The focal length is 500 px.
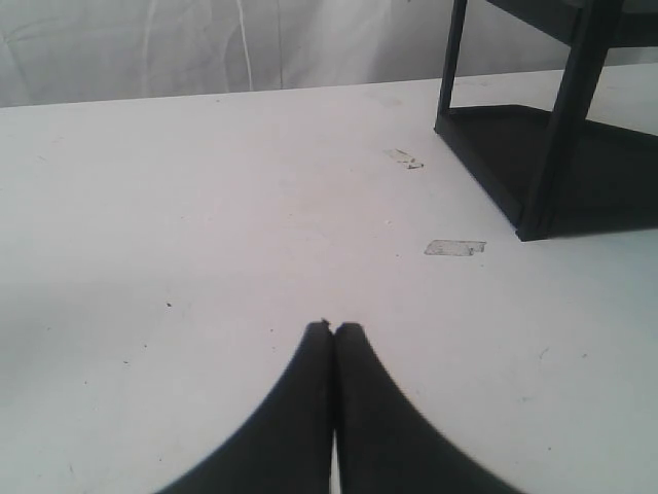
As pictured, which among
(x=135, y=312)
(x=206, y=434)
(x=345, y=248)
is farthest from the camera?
(x=345, y=248)

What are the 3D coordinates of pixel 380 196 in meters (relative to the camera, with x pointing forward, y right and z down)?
(0.542, 0.058, -0.030)

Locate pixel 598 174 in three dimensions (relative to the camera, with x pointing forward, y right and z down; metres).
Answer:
(0.549, 0.292, -0.053)

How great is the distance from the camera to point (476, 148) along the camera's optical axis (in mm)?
594

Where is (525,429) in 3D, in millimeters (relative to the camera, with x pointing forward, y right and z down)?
(301, 117, 121)

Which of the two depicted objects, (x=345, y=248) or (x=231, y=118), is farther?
(x=231, y=118)

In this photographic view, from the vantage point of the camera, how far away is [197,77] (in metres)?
0.820

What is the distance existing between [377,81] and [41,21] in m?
0.520

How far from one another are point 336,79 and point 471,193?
406mm

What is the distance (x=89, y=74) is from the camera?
0.792 meters

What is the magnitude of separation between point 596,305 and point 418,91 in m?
0.497

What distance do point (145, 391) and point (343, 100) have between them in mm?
558

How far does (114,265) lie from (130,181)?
0.152 m

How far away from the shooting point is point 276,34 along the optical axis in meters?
0.810

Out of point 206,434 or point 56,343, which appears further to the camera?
point 56,343

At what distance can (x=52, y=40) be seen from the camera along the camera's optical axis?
2.477 feet

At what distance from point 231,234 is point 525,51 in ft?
2.250

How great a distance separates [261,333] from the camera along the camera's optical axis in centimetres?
36.7

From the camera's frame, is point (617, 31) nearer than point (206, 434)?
No

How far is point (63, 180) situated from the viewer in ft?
1.829

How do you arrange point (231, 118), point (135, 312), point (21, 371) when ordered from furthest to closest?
point (231, 118) > point (135, 312) > point (21, 371)

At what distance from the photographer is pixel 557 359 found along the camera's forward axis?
351 mm

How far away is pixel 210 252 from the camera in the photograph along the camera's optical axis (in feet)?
1.480
